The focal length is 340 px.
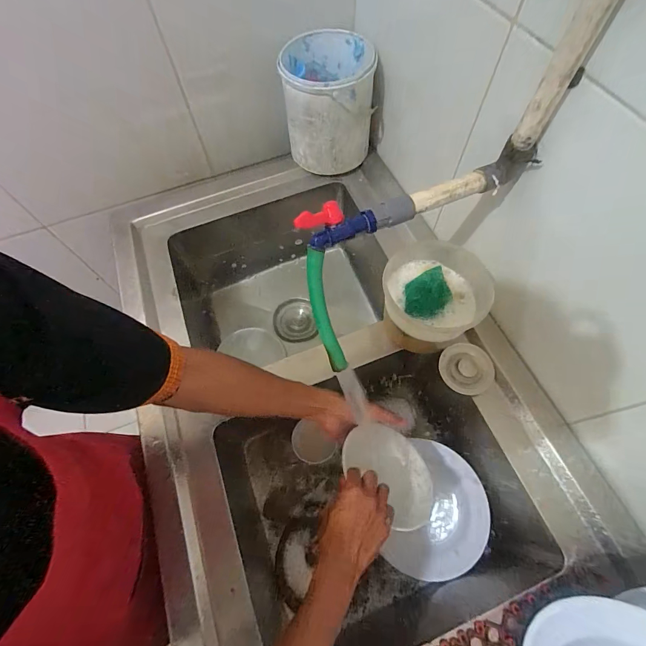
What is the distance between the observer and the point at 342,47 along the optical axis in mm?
669

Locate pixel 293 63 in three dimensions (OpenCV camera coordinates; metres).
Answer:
(-0.059, -0.515, 0.666)

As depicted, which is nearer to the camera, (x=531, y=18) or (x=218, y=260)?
(x=531, y=18)

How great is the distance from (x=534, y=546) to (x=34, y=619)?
640mm

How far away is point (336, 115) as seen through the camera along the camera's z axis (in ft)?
2.040

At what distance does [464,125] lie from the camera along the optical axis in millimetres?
681

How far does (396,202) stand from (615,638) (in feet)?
1.614

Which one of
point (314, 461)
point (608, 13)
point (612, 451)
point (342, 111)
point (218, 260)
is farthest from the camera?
point (218, 260)

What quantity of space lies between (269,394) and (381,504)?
205mm

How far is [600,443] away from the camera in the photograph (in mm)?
484

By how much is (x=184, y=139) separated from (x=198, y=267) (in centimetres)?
27.8

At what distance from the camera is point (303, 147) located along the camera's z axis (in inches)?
27.66

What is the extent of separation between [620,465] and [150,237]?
2.854 feet

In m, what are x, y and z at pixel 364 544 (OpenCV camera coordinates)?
(0.049, 0.261, 0.416)

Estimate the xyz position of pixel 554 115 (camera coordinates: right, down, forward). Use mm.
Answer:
(253, -228, 371)

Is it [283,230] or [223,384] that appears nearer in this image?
[223,384]

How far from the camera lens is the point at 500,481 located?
1.980 ft

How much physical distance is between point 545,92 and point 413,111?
1.414ft

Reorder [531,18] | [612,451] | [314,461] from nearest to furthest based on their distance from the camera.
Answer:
1. [531,18]
2. [612,451]
3. [314,461]

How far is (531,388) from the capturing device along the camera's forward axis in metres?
0.546

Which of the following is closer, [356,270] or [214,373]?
[214,373]

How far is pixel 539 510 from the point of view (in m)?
0.485

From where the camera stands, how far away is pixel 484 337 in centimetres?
57.9
